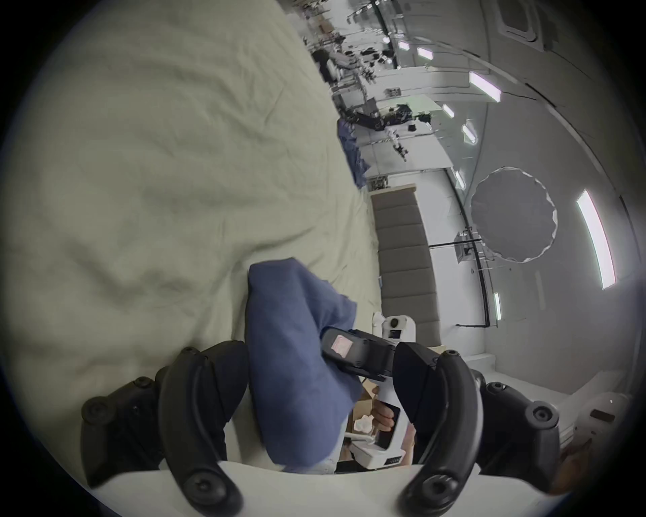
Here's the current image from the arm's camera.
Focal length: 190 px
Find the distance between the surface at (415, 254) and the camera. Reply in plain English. The picture puts the surface at (415, 254) at a depth of 112.8 cm.
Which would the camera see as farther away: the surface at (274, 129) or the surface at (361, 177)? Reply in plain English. When the surface at (274, 129) and the surface at (361, 177) are compared by camera distance, the farther is the surface at (361, 177).
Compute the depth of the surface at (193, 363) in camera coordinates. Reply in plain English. By my estimate, the surface at (193, 363) is 6.2 cm from the camera.
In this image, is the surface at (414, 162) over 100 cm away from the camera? yes
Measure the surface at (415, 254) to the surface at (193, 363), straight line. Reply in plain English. A straight line from the surface at (415, 254) to the surface at (193, 363) would be 124.6 cm long.
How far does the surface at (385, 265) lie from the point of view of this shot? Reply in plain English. In camera coordinates, the surface at (385, 265) has a depth of 117.8 cm.
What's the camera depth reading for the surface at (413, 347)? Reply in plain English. From where the picture was taken, the surface at (413, 347) is about 8.9 cm away.
